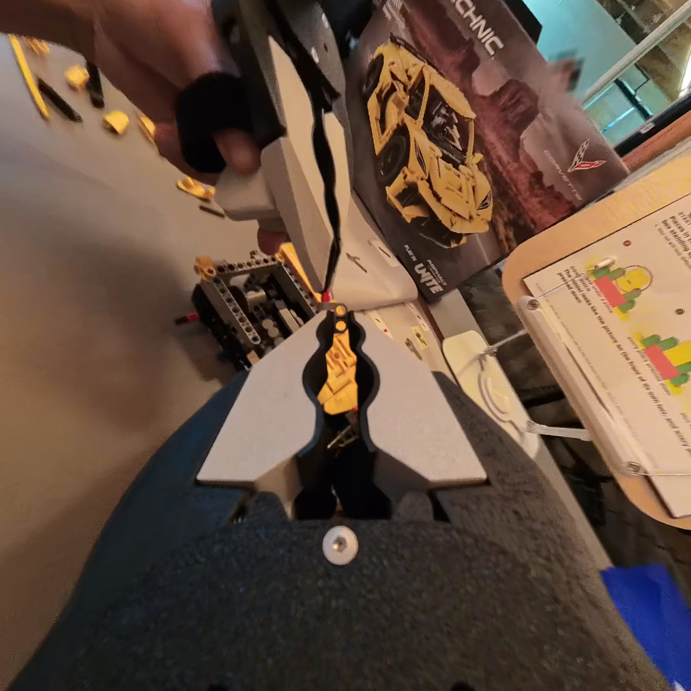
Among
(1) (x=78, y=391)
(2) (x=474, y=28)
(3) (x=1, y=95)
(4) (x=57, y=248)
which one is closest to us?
(1) (x=78, y=391)

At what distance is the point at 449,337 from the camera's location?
475mm

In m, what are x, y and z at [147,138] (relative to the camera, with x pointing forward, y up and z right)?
(0.269, 0.192, -0.184)

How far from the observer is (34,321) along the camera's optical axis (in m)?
0.162

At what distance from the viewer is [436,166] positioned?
41.0 centimetres

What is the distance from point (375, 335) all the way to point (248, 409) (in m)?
0.056

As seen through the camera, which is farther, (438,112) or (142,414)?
(438,112)

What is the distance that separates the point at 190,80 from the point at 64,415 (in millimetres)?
177

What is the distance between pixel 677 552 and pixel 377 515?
4.418m

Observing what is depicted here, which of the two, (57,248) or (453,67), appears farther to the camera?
(453,67)

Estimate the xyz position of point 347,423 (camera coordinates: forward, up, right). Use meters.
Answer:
(0.217, -0.059, 0.001)

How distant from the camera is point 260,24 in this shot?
11.3cm

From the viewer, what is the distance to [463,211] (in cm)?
40.6

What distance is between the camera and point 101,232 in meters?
0.206

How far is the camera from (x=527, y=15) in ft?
4.050

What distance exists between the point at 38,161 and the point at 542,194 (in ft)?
1.579

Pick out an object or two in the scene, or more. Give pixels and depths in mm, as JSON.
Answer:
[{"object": "red pin", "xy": [326, 296], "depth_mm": 147}, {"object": "car", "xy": [247, 299], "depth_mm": 229}, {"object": "printed board", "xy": [617, 336], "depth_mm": 313}]

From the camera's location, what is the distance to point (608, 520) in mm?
2206
